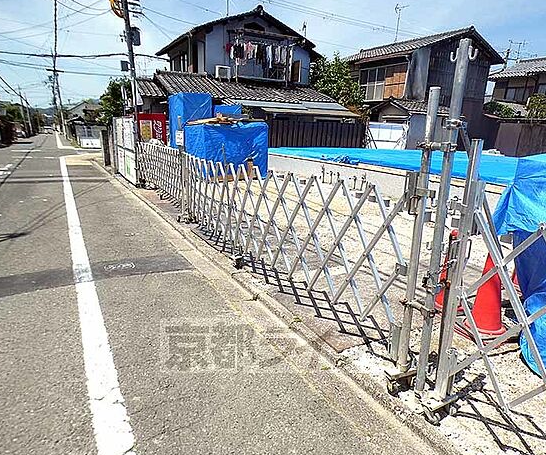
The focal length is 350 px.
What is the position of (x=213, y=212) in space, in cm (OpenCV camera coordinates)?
(-89, -23, 525)

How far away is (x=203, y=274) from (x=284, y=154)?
8.42 m

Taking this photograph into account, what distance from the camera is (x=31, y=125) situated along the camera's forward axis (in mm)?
56131

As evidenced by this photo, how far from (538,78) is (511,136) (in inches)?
266

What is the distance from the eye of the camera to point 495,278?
291 cm

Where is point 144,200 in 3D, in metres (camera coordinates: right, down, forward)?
(-2.92, -0.62, 7.99)

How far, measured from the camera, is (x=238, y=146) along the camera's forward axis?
9944 millimetres

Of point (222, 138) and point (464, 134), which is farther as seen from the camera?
point (222, 138)

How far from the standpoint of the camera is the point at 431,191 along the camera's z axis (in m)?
2.09

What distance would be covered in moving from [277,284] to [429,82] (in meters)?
21.2

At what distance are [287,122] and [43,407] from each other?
46.5 ft

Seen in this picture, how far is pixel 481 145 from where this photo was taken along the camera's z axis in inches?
69.7

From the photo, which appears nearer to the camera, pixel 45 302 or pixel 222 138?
pixel 45 302

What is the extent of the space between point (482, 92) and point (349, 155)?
648 inches

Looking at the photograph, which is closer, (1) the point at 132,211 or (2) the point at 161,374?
(2) the point at 161,374

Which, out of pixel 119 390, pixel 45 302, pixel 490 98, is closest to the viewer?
pixel 119 390

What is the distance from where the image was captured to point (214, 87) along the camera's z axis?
17236 mm

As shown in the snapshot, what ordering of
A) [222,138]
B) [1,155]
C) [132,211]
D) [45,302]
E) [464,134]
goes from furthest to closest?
[1,155], [222,138], [132,211], [45,302], [464,134]

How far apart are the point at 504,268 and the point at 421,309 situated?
0.51 meters

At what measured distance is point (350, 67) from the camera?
23088 mm

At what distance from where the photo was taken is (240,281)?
3.96 m

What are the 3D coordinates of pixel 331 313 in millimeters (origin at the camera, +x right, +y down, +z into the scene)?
(542, 797, 3310)

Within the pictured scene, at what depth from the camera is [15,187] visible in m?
9.38
